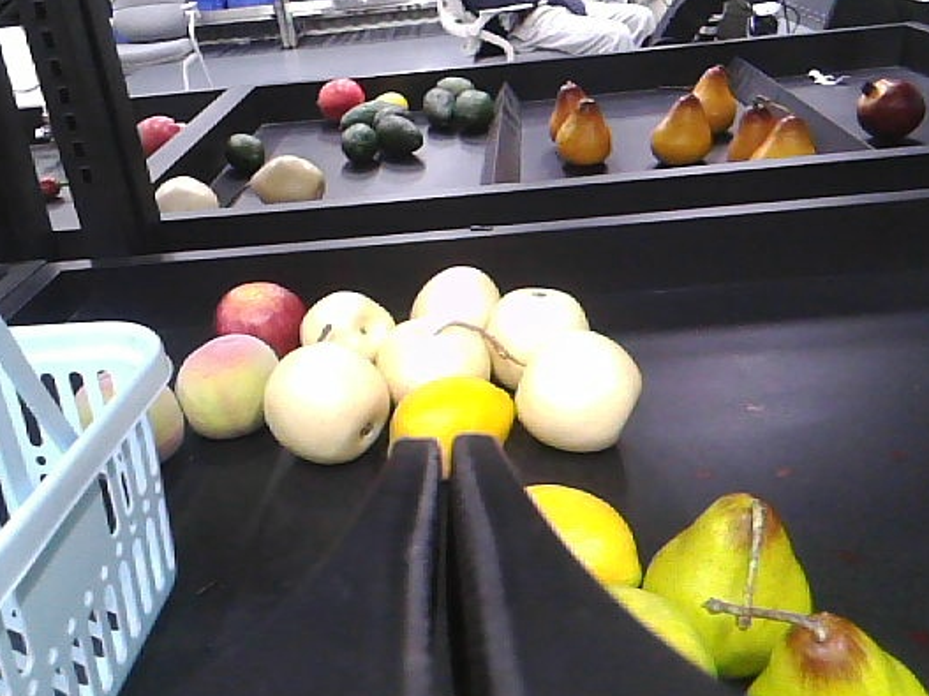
Figure out the distance from the fingertips to the lemon @ (446, 409).
Answer:
438 mm.
